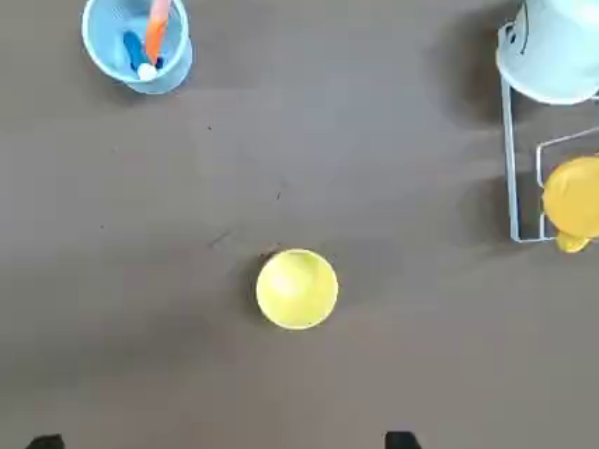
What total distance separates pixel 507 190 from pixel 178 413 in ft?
1.42

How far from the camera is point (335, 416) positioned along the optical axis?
608 mm

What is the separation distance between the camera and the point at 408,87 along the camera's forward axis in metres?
0.58

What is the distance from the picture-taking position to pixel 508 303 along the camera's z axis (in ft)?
2.00

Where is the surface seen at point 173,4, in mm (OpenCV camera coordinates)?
(-108, -187, 463)

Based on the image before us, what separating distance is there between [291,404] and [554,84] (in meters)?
0.41

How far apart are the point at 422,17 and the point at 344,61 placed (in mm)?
91

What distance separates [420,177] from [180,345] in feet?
1.04

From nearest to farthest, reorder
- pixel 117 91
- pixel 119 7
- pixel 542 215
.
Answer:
pixel 119 7 < pixel 117 91 < pixel 542 215

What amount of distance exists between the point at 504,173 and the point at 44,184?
19.18 inches

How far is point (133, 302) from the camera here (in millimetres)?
577

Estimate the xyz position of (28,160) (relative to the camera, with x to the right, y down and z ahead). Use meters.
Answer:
(-0.285, -0.067, 0.553)

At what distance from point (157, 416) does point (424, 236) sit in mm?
355

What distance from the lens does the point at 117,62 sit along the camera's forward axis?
49.8cm

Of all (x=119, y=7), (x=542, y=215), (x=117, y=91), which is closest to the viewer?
(x=119, y=7)

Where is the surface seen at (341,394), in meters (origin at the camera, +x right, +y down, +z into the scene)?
(0.046, 0.191, 0.606)

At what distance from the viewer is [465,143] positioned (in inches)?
23.13

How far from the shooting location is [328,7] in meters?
0.56

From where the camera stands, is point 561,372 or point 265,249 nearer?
point 265,249

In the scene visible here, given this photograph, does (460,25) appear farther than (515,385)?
No

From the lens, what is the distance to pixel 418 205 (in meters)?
0.59

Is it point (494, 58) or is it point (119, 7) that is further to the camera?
point (494, 58)

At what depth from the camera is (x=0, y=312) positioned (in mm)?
566
